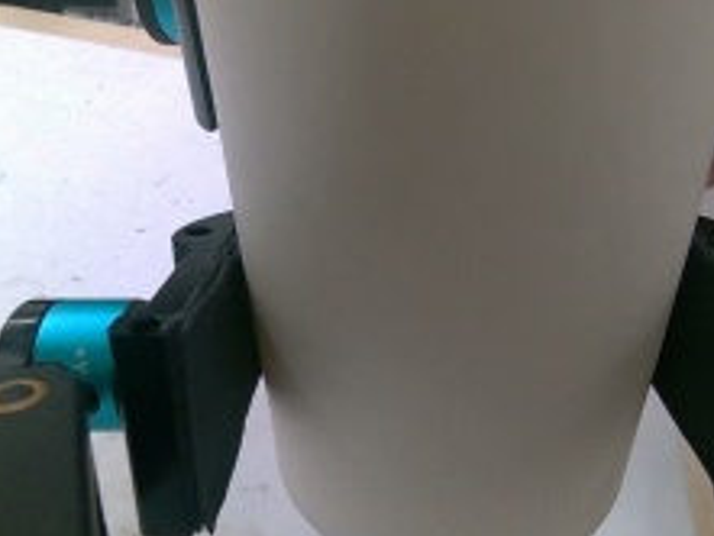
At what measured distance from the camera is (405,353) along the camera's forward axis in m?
0.077

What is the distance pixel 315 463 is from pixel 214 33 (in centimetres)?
5.6

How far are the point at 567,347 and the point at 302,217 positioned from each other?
32 millimetres

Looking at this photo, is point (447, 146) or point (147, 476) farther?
point (147, 476)

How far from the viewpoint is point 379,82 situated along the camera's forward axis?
60 mm

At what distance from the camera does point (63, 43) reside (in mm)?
518

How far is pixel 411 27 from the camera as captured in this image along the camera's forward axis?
0.187 ft

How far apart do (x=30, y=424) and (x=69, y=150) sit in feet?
1.093

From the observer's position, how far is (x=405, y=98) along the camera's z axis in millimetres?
61

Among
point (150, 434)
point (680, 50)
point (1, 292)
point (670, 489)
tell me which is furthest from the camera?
point (1, 292)

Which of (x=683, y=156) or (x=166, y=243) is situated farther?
(x=166, y=243)

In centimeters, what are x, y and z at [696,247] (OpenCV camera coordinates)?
(4.5, -0.3, 9.1)

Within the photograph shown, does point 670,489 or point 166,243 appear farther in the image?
point 166,243

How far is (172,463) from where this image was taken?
8.2cm

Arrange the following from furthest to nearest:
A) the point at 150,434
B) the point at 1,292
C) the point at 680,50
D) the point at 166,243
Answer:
the point at 166,243
the point at 1,292
the point at 150,434
the point at 680,50

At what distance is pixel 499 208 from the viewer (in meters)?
0.065

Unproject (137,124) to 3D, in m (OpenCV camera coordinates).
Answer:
(-0.125, -0.083, 0.407)

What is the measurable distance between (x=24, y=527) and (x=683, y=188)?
0.223ft

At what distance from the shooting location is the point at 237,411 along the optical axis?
94 mm

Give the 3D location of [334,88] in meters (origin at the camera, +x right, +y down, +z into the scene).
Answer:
(-0.002, -0.016, 0.063)

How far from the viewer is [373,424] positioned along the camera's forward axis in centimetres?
8.5

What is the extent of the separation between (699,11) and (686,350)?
0.160ft

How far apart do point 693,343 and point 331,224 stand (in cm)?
5.3
